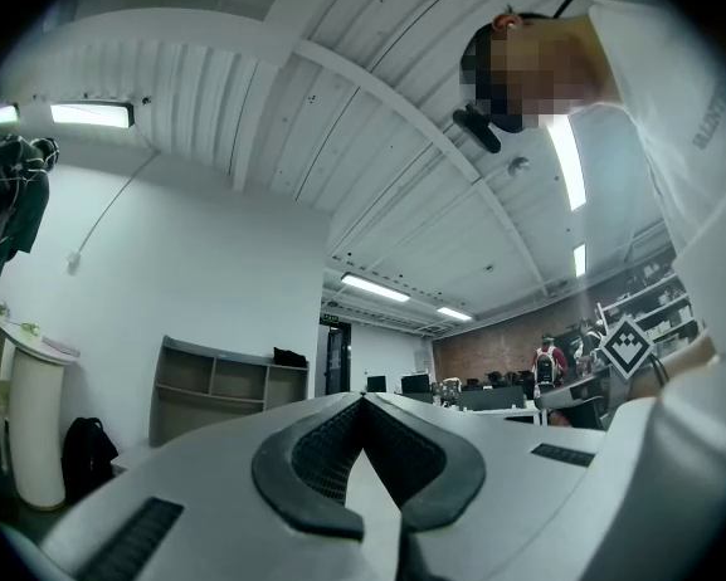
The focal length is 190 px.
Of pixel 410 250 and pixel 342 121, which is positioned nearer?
pixel 342 121

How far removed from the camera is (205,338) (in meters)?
0.953

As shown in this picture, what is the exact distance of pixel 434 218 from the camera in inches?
81.53

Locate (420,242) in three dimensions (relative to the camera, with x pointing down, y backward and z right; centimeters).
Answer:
(-66.4, -248.4, 78.7)

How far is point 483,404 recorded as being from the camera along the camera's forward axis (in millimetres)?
1798

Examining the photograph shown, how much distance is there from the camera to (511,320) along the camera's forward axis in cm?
418.9

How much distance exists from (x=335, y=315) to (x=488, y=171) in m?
3.664

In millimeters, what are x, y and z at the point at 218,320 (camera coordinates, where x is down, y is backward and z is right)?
(187, -1042, -936)

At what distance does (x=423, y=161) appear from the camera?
4.948 feet

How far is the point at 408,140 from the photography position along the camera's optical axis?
4.407ft

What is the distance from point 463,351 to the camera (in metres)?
4.951

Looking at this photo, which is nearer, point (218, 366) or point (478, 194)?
point (218, 366)

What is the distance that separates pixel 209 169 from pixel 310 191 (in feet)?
3.483

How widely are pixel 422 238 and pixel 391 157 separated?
3.845ft

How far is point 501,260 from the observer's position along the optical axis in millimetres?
2757

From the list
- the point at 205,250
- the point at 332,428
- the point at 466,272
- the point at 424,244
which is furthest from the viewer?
the point at 466,272

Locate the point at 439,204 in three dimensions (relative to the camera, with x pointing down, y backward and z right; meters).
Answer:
(-0.963, -1.925, 0.851)

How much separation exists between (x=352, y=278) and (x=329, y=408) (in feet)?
7.830

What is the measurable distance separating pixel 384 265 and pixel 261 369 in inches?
92.05

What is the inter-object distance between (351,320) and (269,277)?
11.612 feet

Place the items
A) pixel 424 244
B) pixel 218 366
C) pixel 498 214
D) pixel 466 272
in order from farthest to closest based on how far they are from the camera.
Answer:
pixel 466 272 → pixel 424 244 → pixel 498 214 → pixel 218 366

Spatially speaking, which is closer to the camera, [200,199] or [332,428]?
[332,428]

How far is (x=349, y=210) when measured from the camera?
6.724ft
